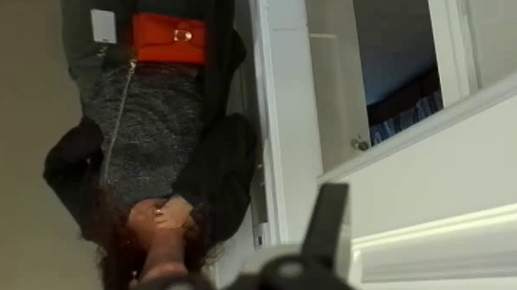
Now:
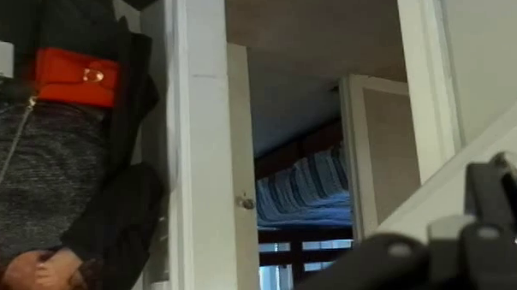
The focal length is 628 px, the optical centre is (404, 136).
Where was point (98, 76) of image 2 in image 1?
[187, 36]
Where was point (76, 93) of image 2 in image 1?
[169, 53]
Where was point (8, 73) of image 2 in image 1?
[111, 39]
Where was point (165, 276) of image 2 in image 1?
[265, 218]
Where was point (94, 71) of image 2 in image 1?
[183, 31]
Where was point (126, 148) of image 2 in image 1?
[220, 101]
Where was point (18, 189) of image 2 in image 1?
[130, 144]
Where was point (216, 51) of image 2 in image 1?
[295, 4]
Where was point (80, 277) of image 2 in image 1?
[191, 221]
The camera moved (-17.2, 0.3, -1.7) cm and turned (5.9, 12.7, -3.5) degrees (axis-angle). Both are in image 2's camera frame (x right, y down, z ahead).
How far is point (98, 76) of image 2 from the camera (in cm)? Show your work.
Same point in image 1: (187, 36)
Lens distortion: small
Corrected for the turn = (187, 36) rotated by (-5.9, -12.7, 3.5) degrees = (25, 76)
Shift in x = 25 − 98 = -73 px
Pixels from centre = 25 − 404 = -379 px
Depth = (focal length × move right − pixels from centre × move ahead) / shift = (628 × (-17.2) − (-379) × (-1.7)) / (-73) = (-10801.6 − 644.3) / (-73) = -11445.9 / (-73) = 156.8 cm
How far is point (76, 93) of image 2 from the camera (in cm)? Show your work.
Same point in image 1: (169, 53)
Lens distortion: small
Corrected for the turn = (169, 53) rotated by (-5.9, -12.7, 3.5) degrees = (1, 92)
Shift in x = 1 − 76 = -75 px
Pixels from centre = 1 − 404 = -403 px
Depth = (focal length × move right − pixels from centre × move ahead) / shift = (628 × (-17.2) − (-403) × (-1.7)) / (-75) = (-10801.6 − 685.1) / (-75) = -11486.7 / (-75) = 153.2 cm
